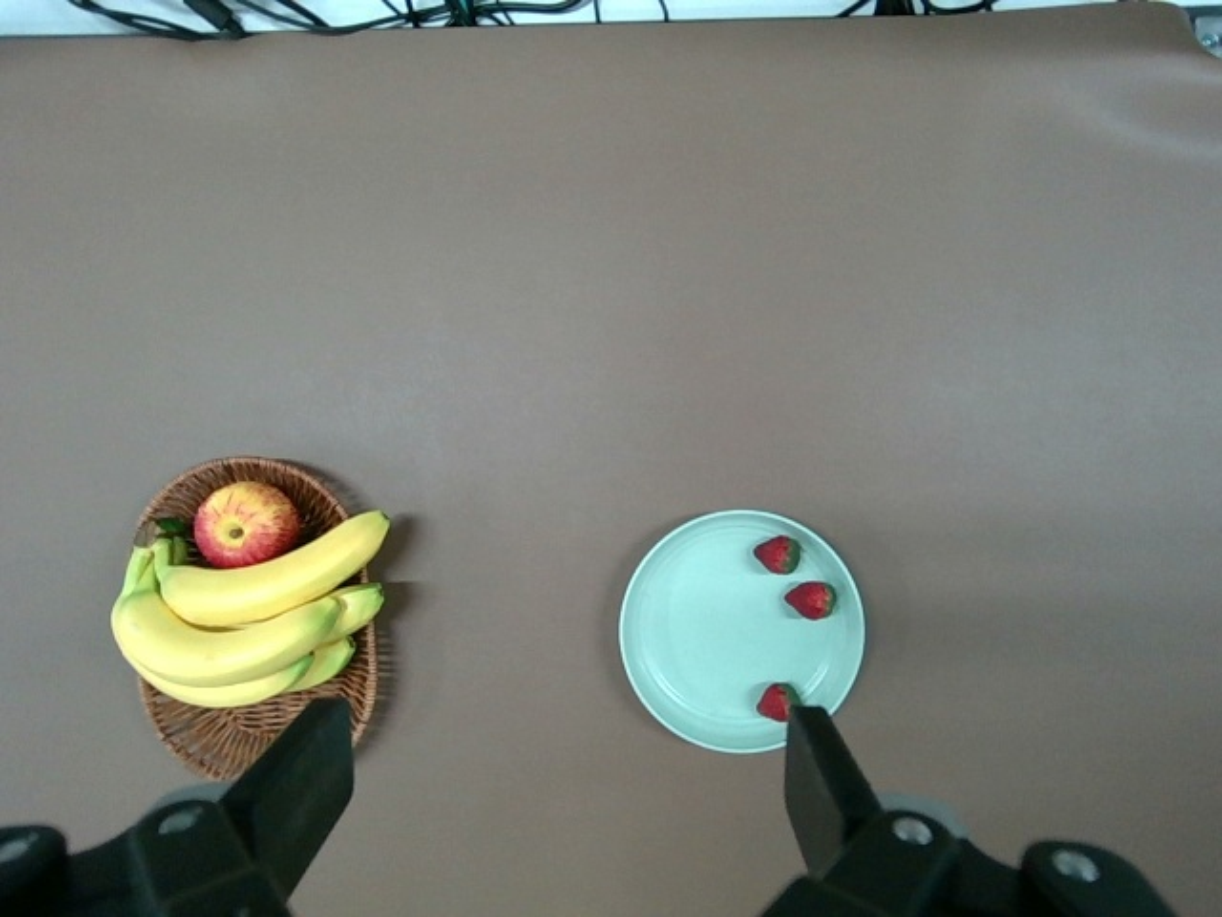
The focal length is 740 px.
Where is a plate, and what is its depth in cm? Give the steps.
Location: (697, 631)
Edges: (639, 699), (842, 560)
Apparent span = sqrt((842 - 639)^2 + (699 - 560)^2) = 246 px
Real span: about 20.2 cm
Depth = focal length * real span / apparent span = 740 * 20.2 / 246 = 60.8 cm
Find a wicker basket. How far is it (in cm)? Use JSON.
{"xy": [249, 736], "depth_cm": 63.2}
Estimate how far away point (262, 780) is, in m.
0.116
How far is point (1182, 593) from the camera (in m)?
0.612
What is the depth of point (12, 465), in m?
0.646
